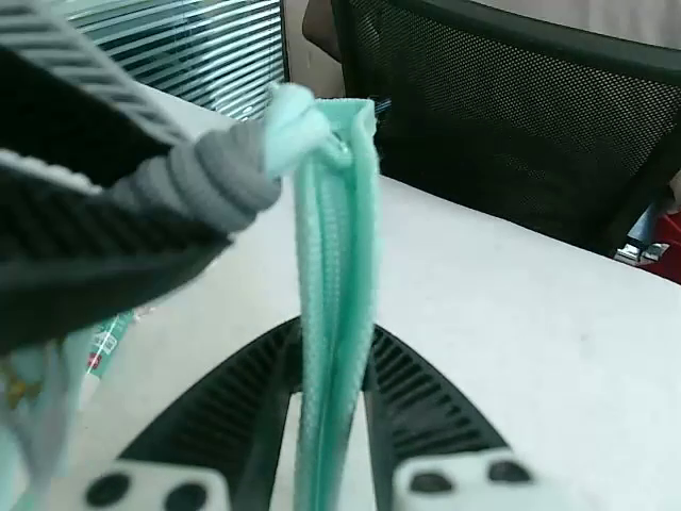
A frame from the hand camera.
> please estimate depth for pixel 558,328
Around 14.7 inches.
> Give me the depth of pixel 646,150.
Around 20.1 inches.
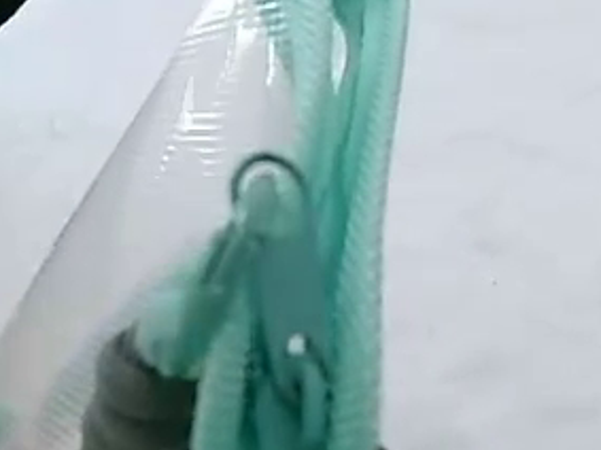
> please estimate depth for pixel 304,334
Around 4.3 inches.
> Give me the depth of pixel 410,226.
Around 10.6 inches.
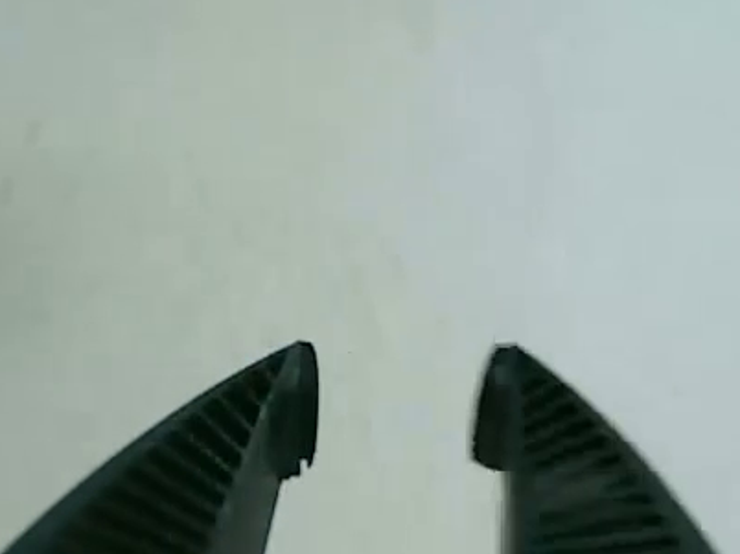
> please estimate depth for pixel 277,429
Around 4.7 inches.
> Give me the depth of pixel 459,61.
Around 15.8 inches.
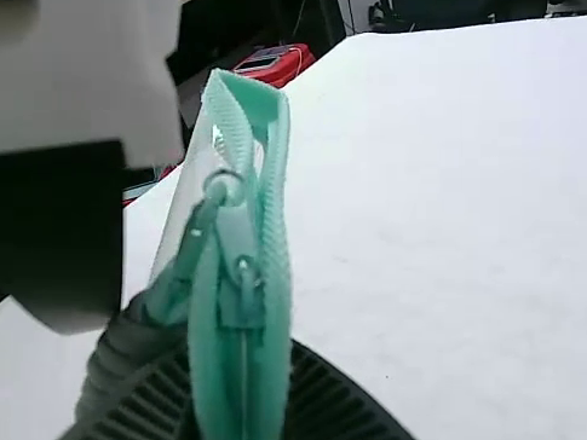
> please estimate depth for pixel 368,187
Around 14.5 inches.
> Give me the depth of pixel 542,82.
Around 15.3 inches.
